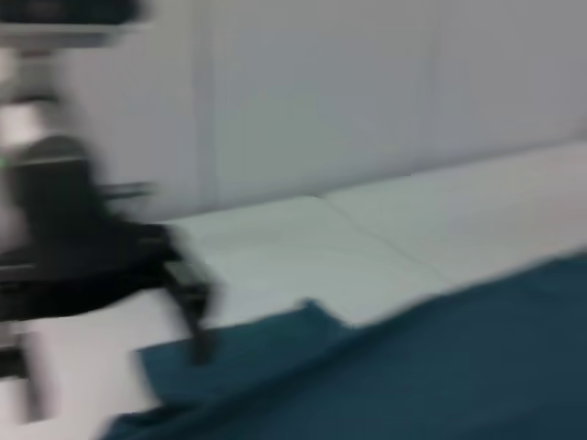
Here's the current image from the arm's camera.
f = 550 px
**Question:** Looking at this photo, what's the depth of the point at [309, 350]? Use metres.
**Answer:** around 0.50 metres

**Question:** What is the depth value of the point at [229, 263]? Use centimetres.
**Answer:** around 68 centimetres

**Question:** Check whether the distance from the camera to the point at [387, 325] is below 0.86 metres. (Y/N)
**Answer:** Y

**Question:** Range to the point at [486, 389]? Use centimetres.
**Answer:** around 46 centimetres

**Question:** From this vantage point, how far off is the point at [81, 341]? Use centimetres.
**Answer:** around 54 centimetres

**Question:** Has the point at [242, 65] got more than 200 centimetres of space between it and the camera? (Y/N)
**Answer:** N

